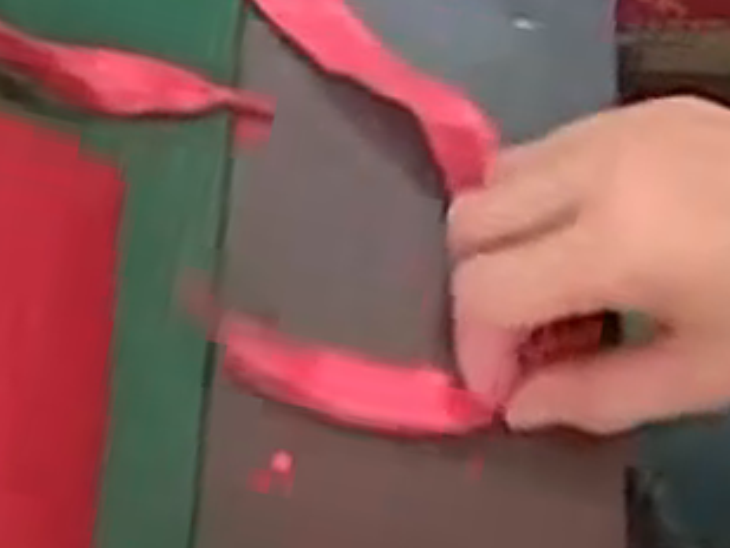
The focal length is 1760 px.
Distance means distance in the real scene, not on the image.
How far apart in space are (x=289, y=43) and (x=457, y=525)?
0.145 meters

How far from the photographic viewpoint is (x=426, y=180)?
0.505 metres

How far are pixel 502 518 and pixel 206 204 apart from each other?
0.399 ft

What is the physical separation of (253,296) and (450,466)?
0.073m

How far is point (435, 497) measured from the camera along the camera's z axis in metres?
0.496

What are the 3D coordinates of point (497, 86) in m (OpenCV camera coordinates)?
(0.038, -0.053, 0.498)

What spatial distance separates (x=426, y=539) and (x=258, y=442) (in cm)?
5.4

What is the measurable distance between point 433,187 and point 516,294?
6.6cm

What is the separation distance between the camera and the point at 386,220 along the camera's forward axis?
505 millimetres

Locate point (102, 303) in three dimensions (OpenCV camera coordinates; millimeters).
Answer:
(-71, 8, 480)

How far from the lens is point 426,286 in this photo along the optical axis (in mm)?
502

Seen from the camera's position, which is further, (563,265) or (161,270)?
(161,270)

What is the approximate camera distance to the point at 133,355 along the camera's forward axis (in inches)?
19.30

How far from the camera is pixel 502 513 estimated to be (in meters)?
0.495

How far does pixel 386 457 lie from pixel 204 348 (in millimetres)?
59

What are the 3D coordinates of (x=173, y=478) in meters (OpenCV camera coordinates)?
(-0.053, 0.056, 0.488)

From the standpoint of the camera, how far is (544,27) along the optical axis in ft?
1.667

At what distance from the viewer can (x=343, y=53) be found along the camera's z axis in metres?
0.503

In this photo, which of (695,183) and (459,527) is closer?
(695,183)

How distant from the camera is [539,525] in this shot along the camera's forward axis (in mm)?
495
